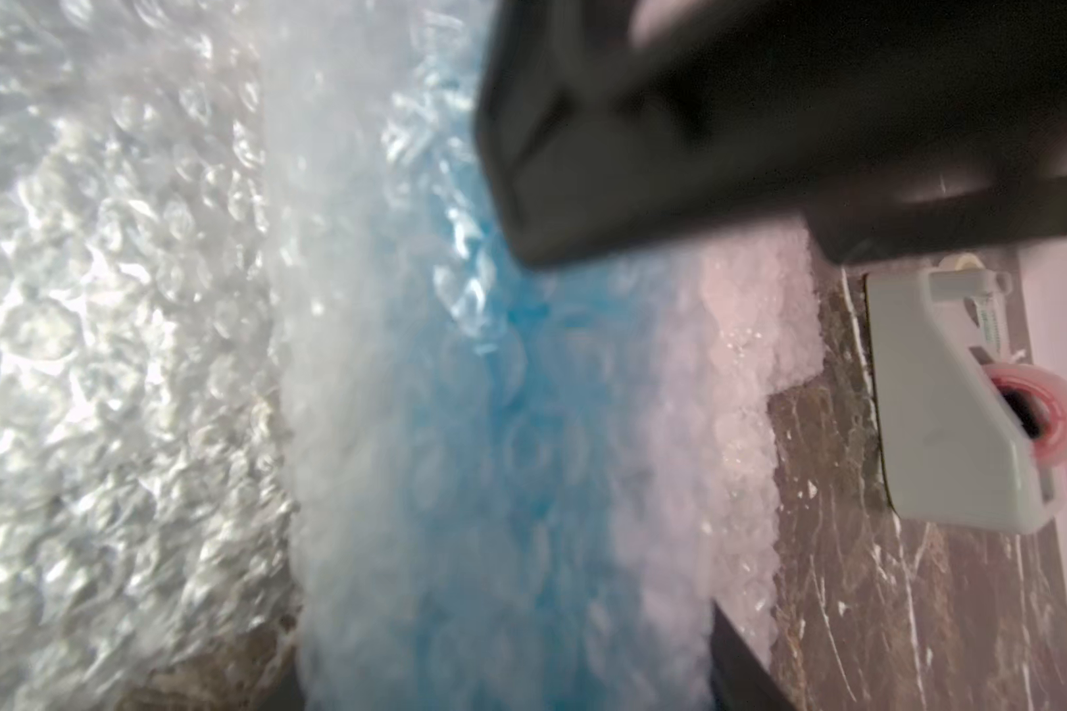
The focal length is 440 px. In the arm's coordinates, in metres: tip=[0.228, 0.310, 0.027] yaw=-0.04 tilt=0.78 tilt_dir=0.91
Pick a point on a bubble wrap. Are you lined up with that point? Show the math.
Bubble wrap: at (91, 506)
Where the gripper would land if lowered vertically: (482, 542)
Error right in the picture ≈ -0.076 m
Error up in the picture ≈ 0.016 m
Picture right, in the arm's axes = (cos(yaw), sin(yaw)) = (cos(-0.04), sin(-0.04)) = (0.999, -0.040)
Picture up, in the arm's axes = (-sin(yaw), cos(yaw)) = (0.040, 0.999)
Move = error right * picture right + error up * picture up = -0.076 * (0.999, -0.040) + 0.016 * (0.040, 0.999) = (-0.075, 0.019) m
New position = tip + move = (0.228, 0.310) + (-0.075, 0.019) = (0.153, 0.329) m
Length of the move = sqrt((-0.075)^2 + 0.019^2) = 0.077 m
Lined up (within 0.02 m)? 0.077 >= 0.02, so no
